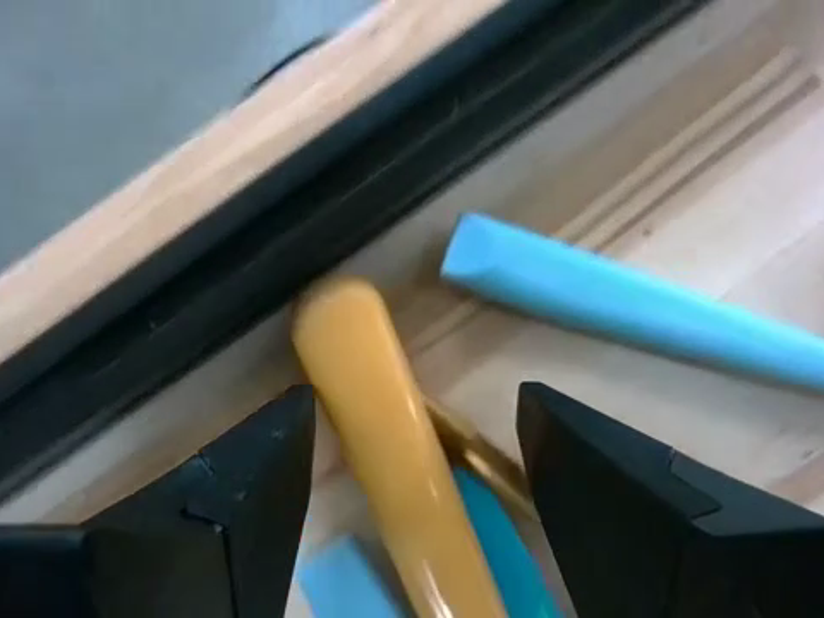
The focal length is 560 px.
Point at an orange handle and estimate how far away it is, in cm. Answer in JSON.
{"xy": [375, 430], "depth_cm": 10.6}
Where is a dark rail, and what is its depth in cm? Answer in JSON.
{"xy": [248, 309], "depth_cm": 11.1}
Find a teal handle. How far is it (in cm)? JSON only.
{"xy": [505, 541], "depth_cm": 10.7}
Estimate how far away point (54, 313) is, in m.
0.126
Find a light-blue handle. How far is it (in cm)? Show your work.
Location: (658, 313)
Opposite edges: (661, 355), (684, 286)
Apparent size = √((684 - 661)² + (355 - 286)²) = 73 px
Actual size ≈ 1.4 cm
Depth = focal length · actual size / apparent size = 560 · 1.4 / 73 = 10.7 cm
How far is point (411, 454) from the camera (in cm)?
10.5
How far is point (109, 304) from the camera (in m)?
0.105
